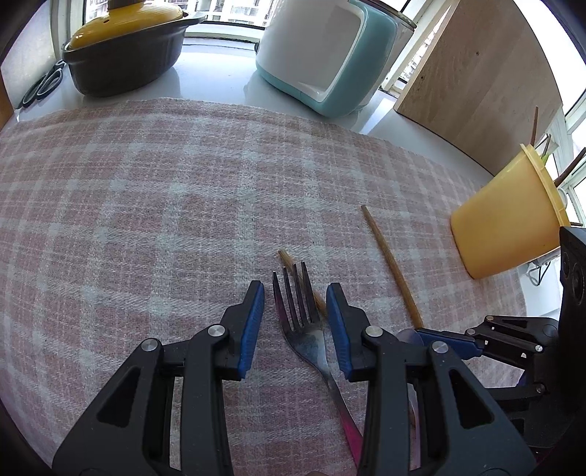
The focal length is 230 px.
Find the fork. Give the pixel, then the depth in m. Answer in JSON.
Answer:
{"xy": [300, 329], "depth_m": 0.122}

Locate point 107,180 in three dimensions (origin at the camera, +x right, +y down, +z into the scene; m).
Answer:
(-0.134, -0.037, 0.119)

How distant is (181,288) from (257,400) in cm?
7.6

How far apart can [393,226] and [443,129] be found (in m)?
0.341

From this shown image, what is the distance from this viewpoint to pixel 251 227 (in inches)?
5.59

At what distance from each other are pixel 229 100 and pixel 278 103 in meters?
0.054

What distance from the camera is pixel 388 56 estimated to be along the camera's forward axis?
0.451 feet

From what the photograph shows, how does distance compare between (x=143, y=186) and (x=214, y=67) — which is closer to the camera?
(x=143, y=186)

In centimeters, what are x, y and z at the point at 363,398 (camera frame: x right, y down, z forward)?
(4.5, 11.0, 11.3)

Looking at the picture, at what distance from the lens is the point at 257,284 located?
0.113 m

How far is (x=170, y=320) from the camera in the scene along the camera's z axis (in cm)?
10.1

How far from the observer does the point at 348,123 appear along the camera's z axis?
0.243 metres

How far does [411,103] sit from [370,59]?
0.242 m

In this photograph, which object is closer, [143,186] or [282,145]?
[143,186]

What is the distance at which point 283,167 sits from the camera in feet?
0.570

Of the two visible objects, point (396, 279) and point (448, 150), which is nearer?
point (396, 279)

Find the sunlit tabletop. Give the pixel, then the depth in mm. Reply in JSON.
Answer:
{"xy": [215, 82], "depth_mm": 208}

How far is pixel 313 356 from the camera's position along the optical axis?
117mm

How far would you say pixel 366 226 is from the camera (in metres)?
0.175

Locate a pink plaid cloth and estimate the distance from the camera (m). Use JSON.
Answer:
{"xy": [183, 204], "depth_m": 0.133}
